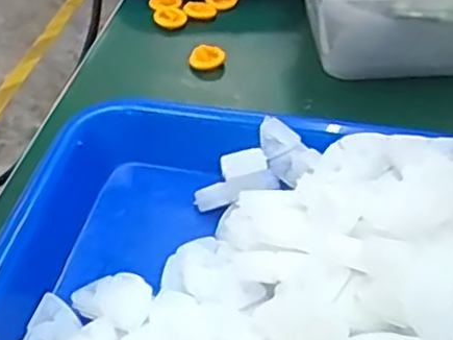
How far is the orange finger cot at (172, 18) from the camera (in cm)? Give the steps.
Edge pixels: (152, 14), (187, 21)
Actual size ≈ 2.2 cm
Size in the image = √((187 − 152)² + (21 − 14)²) = 36 px
Focal length ≈ 720 px
Depth = focal length × actual size / size in the image = 720 × 2.2 / 36 = 44.0 cm
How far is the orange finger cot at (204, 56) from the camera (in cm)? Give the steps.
Edge pixels: (188, 57), (225, 57)
Actual size ≈ 2.1 cm
Size in the image = 225 − 188 = 37 px
Depth = focal length × actual size / size in the image = 720 × 2.1 / 37 = 40.9 cm
